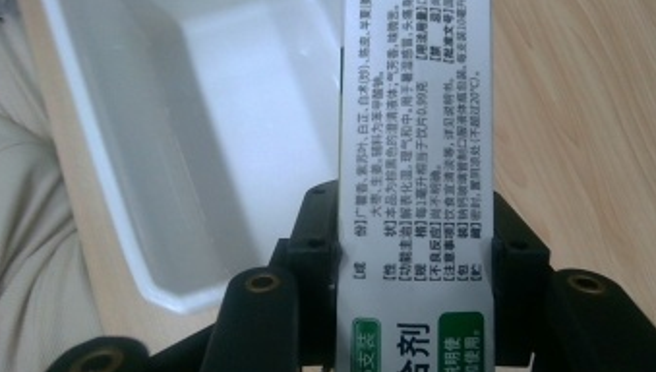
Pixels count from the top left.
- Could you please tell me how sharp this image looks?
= The image is somewhat soft and grainy, with the small print slightly blurred.
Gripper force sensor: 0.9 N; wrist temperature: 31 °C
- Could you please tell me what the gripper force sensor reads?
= The gripper force sensor reads 0.9 N.
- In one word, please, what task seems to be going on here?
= Grasping
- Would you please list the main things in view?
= Printed medicine box, white tray, black gripper, wooden table, beige fabric
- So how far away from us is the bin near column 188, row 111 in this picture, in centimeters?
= 34.8
